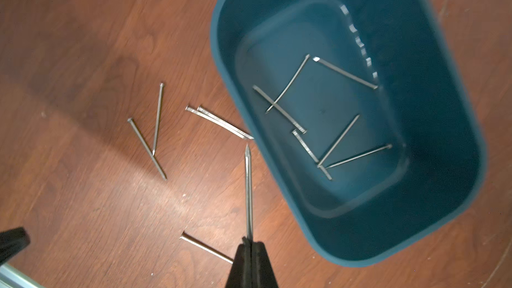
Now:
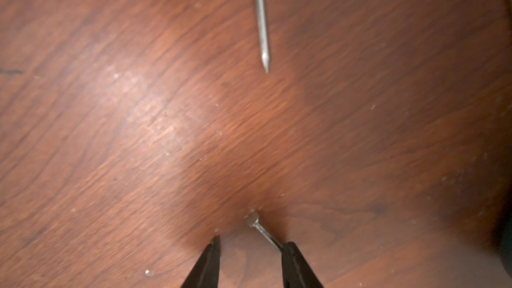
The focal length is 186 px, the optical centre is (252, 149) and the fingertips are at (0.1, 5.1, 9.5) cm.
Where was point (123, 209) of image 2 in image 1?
[136, 245]
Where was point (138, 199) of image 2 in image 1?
[140, 239]
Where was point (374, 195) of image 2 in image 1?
[230, 205]
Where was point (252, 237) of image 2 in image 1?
[185, 243]
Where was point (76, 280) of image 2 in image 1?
[125, 287]
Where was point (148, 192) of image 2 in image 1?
[143, 235]
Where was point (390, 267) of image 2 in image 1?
[263, 237]
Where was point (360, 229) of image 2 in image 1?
[233, 222]
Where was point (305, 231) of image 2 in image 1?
[209, 231]
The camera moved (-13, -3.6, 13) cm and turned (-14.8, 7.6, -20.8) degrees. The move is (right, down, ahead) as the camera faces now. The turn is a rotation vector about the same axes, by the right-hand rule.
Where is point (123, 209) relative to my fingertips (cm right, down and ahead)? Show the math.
Same point in image 1: (136, 245)
Lens distortion: small, but non-square pixels can throw off triangulation
Depth ≈ 8.5 cm
Right of the camera = (x - centre x) · depth / focal length = (123 - 252) · 8.5 / 186 = -5.9 cm
Down from the camera = (y - centre y) · depth / focal length = (209 - 149) · 8.5 / 186 = 2.7 cm
From the fingertips = (right, down, depth) - fingertips = (-5.9, 2.7, 8.5) - (0.1, 5.1, 9.5) = (-6.0, -2.4, -1.0) cm
If I closed now, would that point be between the fingertips? no
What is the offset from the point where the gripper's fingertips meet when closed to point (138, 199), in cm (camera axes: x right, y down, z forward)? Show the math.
Same point in image 1: (140, 239)
Lens distortion: small, but non-square pixels can throw off triangulation
Depth ≈ 8.4 cm
Right of the camera ≈ -5.1 cm
Down from the camera ≈ 2.1 cm
From the fingertips = (right, down, depth) - fingertips = (-5.1, 2.1, 8.4) - (0.1, 5.1, 9.5) = (-5.2, -3.0, -1.1) cm
If I closed now, would that point be between the fingertips? no
